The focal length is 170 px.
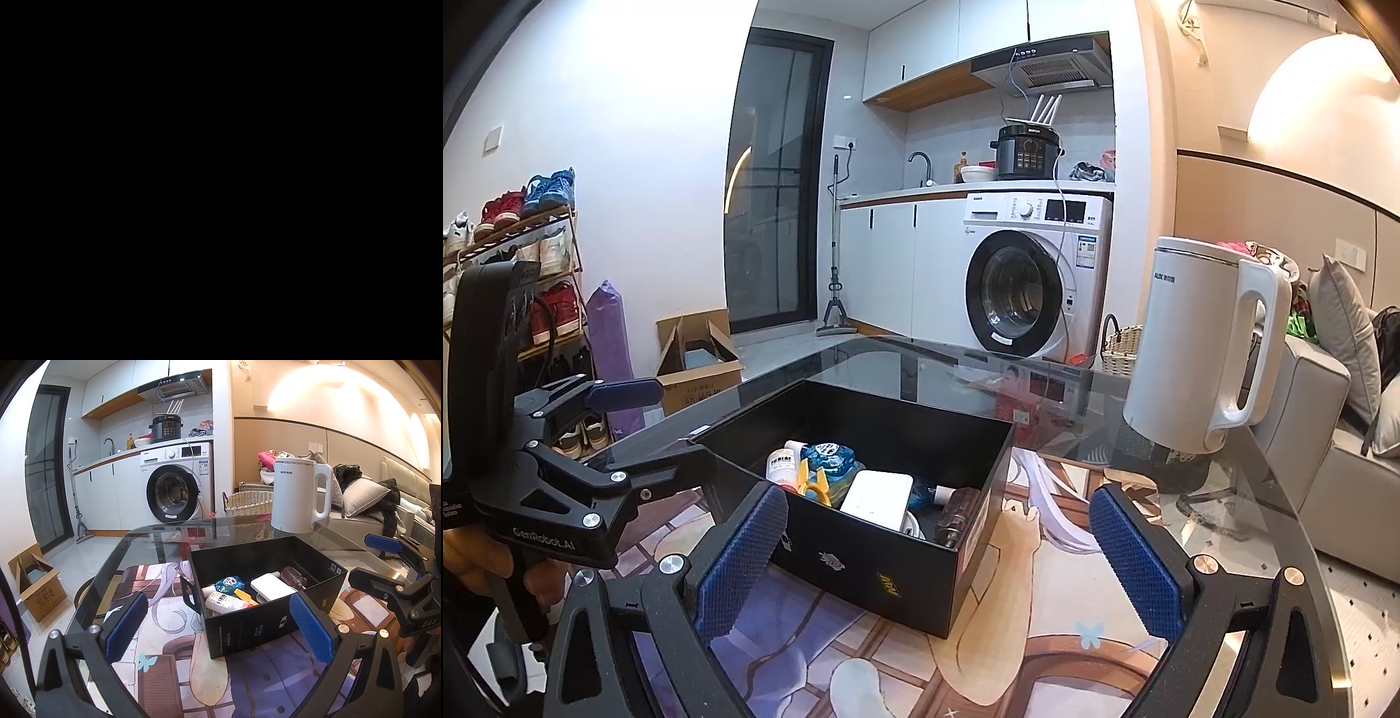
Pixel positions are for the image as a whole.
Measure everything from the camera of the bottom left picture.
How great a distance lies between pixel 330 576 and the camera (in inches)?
7.40

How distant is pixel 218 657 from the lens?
0.15 metres

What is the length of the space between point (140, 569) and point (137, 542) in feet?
0.69

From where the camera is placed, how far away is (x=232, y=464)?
128.7 cm

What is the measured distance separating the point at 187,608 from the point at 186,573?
9.2 cm

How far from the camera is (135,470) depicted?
50.99 inches

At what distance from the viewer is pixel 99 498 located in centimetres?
149.5

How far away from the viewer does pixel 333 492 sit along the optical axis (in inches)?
40.88

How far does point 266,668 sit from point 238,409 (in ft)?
6.59

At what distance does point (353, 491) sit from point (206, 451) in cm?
121.3

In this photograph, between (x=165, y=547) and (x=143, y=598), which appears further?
(x=165, y=547)

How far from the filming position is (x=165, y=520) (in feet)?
4.29

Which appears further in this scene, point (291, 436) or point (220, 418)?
point (291, 436)

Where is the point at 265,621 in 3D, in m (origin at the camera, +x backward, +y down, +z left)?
(-0.143, 0.073, -0.043)

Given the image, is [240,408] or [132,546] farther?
[240,408]

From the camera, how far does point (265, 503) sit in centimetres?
95.9

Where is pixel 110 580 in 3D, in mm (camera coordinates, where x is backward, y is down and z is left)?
(-291, 79, 228)
